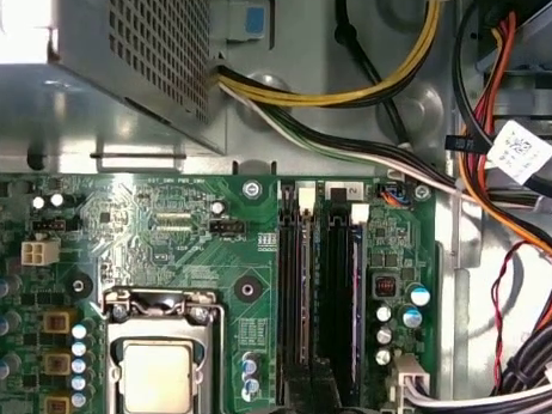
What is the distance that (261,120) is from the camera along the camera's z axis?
21.2 centimetres

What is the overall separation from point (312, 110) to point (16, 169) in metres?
0.137

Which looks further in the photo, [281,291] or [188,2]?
[281,291]

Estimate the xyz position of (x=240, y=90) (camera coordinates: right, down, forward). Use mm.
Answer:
(-14, -47, 189)

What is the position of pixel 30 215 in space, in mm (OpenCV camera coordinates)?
(-109, 4, 210)

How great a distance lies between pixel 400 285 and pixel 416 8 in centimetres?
12.2

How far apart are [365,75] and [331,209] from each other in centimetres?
6.4

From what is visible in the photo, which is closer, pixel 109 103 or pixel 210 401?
pixel 109 103

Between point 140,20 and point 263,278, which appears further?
point 263,278

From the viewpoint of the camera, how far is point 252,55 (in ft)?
0.702

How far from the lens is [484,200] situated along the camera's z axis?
17.8 centimetres

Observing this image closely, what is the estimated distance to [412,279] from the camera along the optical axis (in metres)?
0.200

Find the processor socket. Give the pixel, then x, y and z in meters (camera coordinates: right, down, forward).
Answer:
(157,373), at (-0.050, 0.071, 0.202)

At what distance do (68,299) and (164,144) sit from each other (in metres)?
0.090

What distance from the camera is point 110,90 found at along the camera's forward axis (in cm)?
8.6

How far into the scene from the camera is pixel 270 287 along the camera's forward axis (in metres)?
0.204

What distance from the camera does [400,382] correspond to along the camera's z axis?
18.2 centimetres

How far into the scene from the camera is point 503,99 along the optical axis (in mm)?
204
